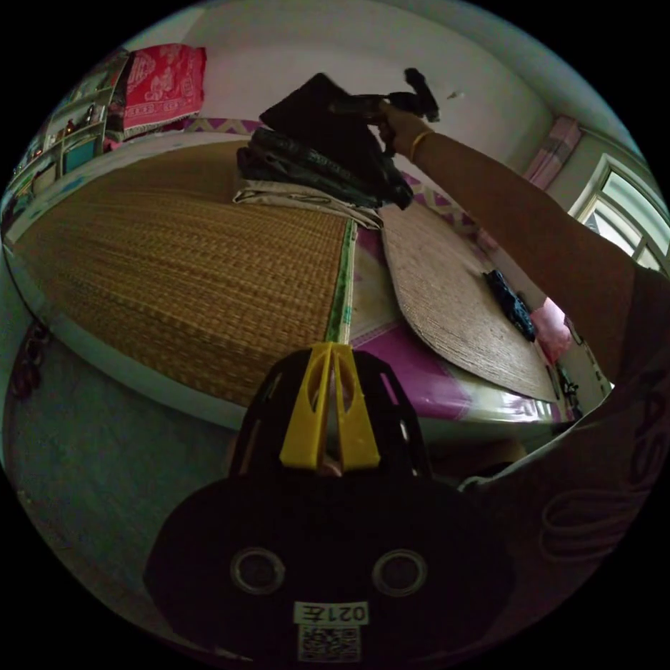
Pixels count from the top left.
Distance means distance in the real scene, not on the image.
Operator: how far the spot at pixel column 217, row 286 from the spot at pixel column 452, row 372
Roughly is fine. Reply in plain English.
Robot: Roughly 366 mm in a straight line.
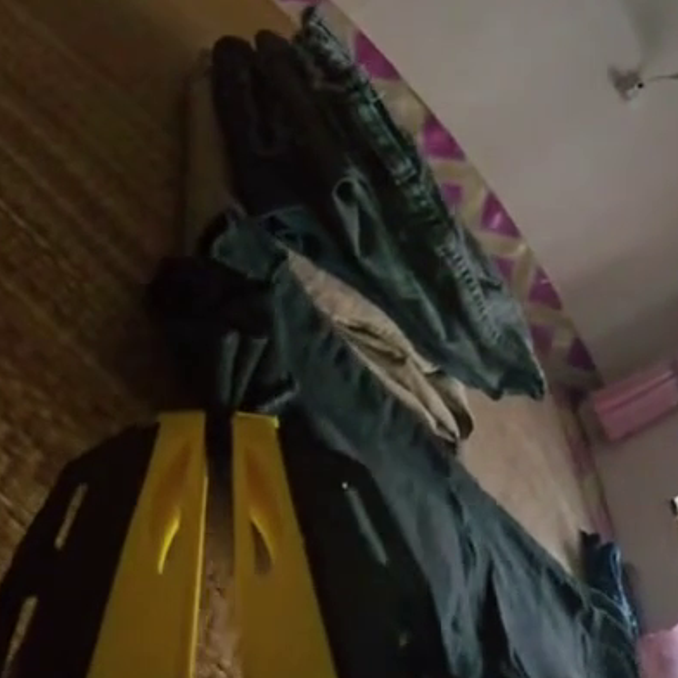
Operator: how far the spot at pixel column 512, row 272 from the spot at pixel column 108, row 204
Roughly is fine. Reply in plain English.
Robot: Roughly 2022 mm in a straight line.
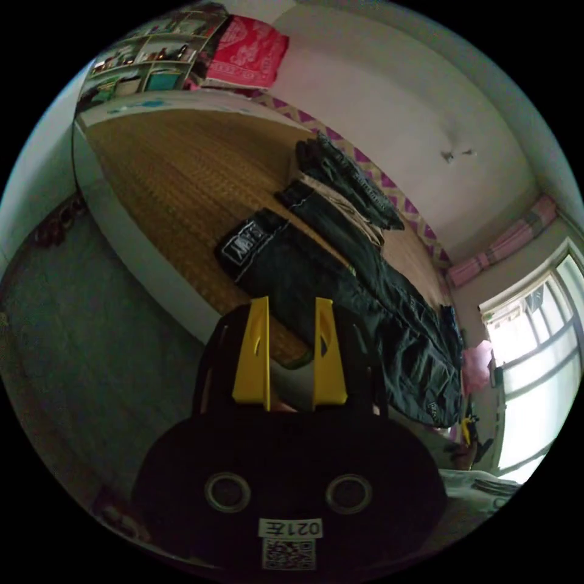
Operator: how far the spot at pixel column 394, row 317 from the spot at pixel column 266, row 216
Roughly is fine. Reply in plain English.
Robot: Roughly 349 mm in a straight line.
